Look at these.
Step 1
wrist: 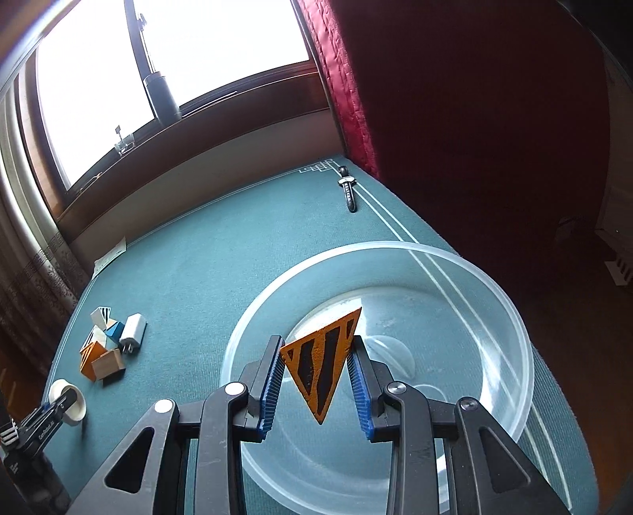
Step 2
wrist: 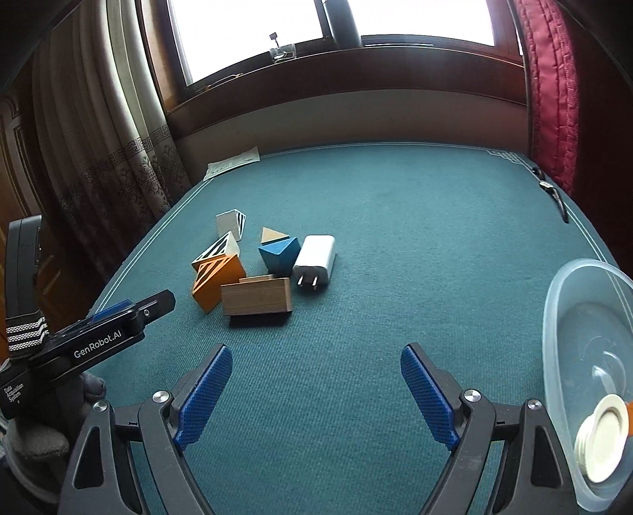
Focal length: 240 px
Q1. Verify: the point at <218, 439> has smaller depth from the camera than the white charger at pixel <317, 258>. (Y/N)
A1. Y.

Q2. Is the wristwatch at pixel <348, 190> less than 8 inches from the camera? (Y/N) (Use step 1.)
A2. N.

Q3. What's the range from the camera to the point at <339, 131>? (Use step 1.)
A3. 19.0 inches.

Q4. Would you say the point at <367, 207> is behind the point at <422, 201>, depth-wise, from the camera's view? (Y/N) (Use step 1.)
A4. N.

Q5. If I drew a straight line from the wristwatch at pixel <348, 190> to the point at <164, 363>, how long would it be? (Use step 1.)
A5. 13.6 inches.

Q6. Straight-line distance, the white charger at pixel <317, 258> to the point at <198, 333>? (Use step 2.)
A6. 5.1 inches.

